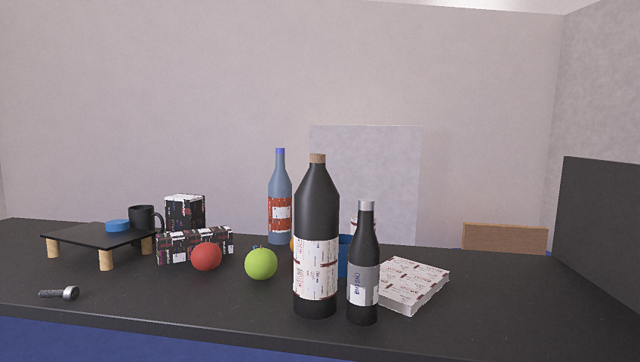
please estimate depth for the book at x=408, y=284
I need it in mm. No need to be exact. Leave out the unit.
720
So is the cylinder at x=117, y=225 further from the camera than 600 mm, would you say?
Yes.
Which sits in front relative to the camera, the spot at x=316, y=256 or the spot at x=93, y=223?
spot at x=316, y=256
How far from the camera would you say the bottle at x=315, y=243 is, in mm? No need to be exact. Leave out the unit.
596
If you measured straight from the spot at x=355, y=135 to the bottle at x=315, y=243 with a ruler, what would you get, in mm? No need to be exact. Leave out the unit.
2075
Is the spot at x=355, y=135 or is the spot at x=392, y=356 the farther one from the camera?
spot at x=355, y=135
Estimate the real-world distance between the book at x=408, y=284 and the cylinder at x=117, y=225. I need it in mm. No need to be exact. Leave out the unit.
802
